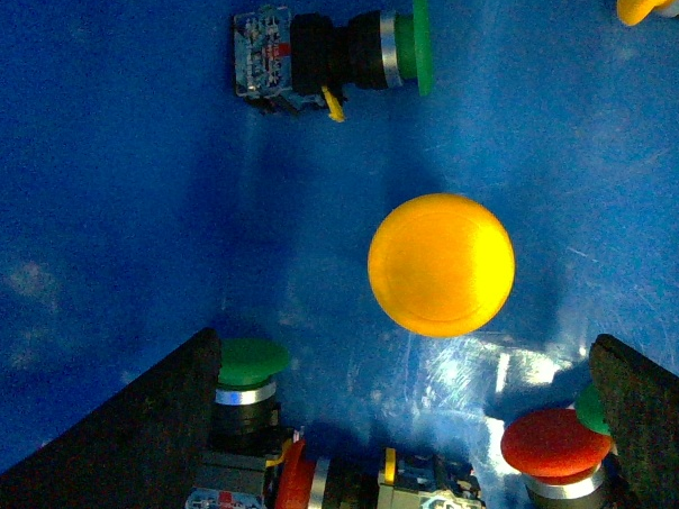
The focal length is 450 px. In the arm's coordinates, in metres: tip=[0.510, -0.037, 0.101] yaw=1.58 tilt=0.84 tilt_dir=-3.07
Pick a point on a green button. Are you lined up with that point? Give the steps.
Green button: pixel (336, 54)
Where the gripper would land if lowered straight down: (391, 364)
Offset right in the image ~ -0.020 m
Offset up in the image ~ 0.107 m
Image right, in the arm's axes = (cos(yaw), sin(yaw)) = (cos(1.58), sin(1.58)) = (-0.009, 1.000)
Image up, in the arm's axes = (-sin(yaw), cos(yaw)) = (-1.000, -0.009)
Move = offset right * image right + offset up * image up = -0.020 * (-0.009, 1.000) + 0.107 * (-1.000, -0.009) = (-0.107, -0.021) m
Goal = tip + move = (0.510, -0.037) + (-0.107, -0.021) = (0.403, -0.058) m
Distance to move = sqrt((-0.107)**2 + (-0.021)**2) = 0.109 m
Lined up (within 0.02 m)? 0.109 >= 0.02, so no
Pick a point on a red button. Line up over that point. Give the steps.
Red button: pixel (557, 442)
Where the gripper would land if lowered straight down: (391, 364)
Offset right in the image ~ 0.060 m
Offset up in the image ~ -0.029 m
Image right, in the arm's axes = (cos(yaw), sin(yaw)) = (cos(1.58), sin(1.58)) = (-0.009, 1.000)
Image up, in the arm's axes = (-sin(yaw), cos(yaw)) = (-1.000, -0.009)
Move = offset right * image right + offset up * image up = 0.060 * (-0.009, 1.000) + (-0.029) * (-1.000, -0.009) = (0.028, 0.060) m
Goal = tip + move = (0.510, -0.037) + (0.028, 0.060) = (0.538, 0.023) m
Distance to move = sqrt(0.028**2 + 0.060**2) = 0.066 m
Lined up to begin with (within 0.02 m)? 0.066 >= 0.02, so no
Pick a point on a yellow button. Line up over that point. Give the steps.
Yellow button: pixel (441, 265)
Where the gripper would land if lowered straight down: (391, 364)
Offset right in the image ~ 0.011 m
Offset up in the image ~ 0.019 m
Image right, in the arm's axes = (cos(yaw), sin(yaw)) = (cos(1.58), sin(1.58)) = (-0.009, 1.000)
Image up, in the arm's axes = (-sin(yaw), cos(yaw)) = (-1.000, -0.009)
Move = offset right * image right + offset up * image up = 0.011 * (-0.009, 1.000) + 0.019 * (-1.000, -0.009) = (-0.019, 0.011) m
Goal = tip + move = (0.510, -0.037) + (-0.019, 0.011) = (0.491, -0.026) m
Distance to move = sqrt((-0.019)**2 + 0.011**2) = 0.022 m
Lined up to begin with (within 0.02 m)? 0.022 >= 0.02, so no
